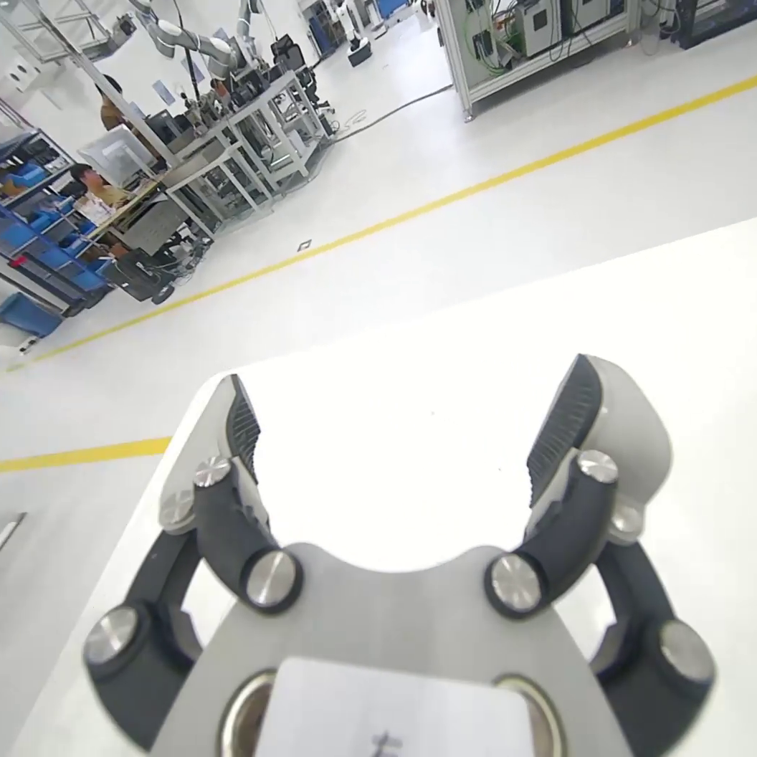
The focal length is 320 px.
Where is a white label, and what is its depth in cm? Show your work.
Location: (322, 708)
Edges: (268, 707), (526, 707)
Apparent span = 526 − 268 = 258 px
Physical span ≈ 3.5 cm
Distance from the camera = focal length × physical span / apparent span = 320 × 3.5 / 258 = 4.3 cm
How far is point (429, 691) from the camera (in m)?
0.045
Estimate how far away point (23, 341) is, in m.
4.263
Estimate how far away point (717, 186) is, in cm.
124.9
